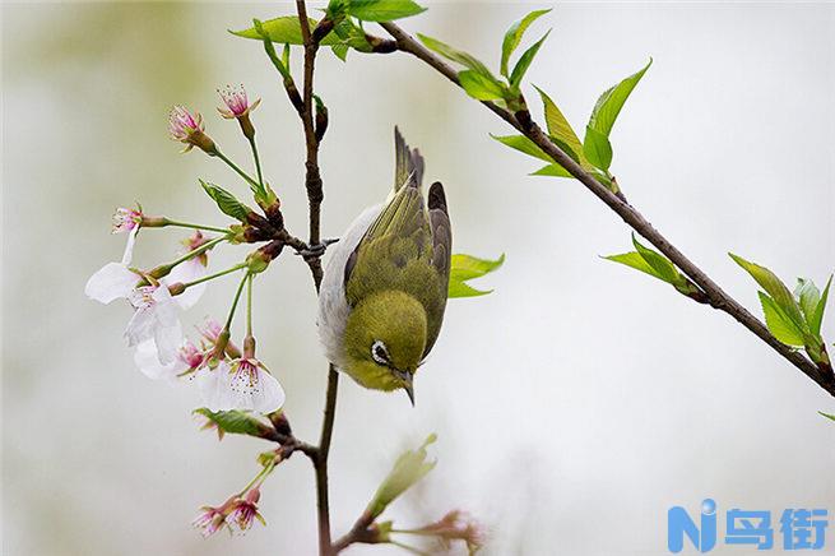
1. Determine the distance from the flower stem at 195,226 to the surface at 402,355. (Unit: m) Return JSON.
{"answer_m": 0.213}
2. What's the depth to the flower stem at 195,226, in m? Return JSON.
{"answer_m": 0.439}
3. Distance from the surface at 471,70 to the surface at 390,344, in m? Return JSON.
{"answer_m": 0.257}
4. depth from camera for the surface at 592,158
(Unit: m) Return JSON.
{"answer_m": 0.427}
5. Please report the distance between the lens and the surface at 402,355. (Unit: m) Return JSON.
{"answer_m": 0.639}
